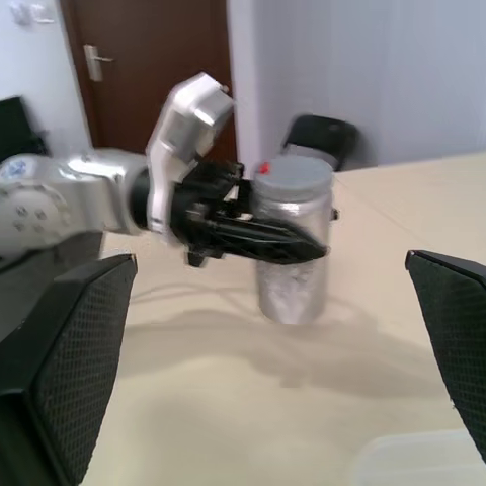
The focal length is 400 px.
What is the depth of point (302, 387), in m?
0.311
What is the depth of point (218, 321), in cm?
38.9
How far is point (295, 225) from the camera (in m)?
0.255
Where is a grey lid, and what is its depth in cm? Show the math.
Location: (294, 177)
Opposite edges: (253, 178), (332, 178)
Size in the image = 332 - 253 = 79 px
Real size ≈ 5.2 cm
Distance = focal length × real size / size in the image = 400 × 5.2 / 79 = 26.3 cm
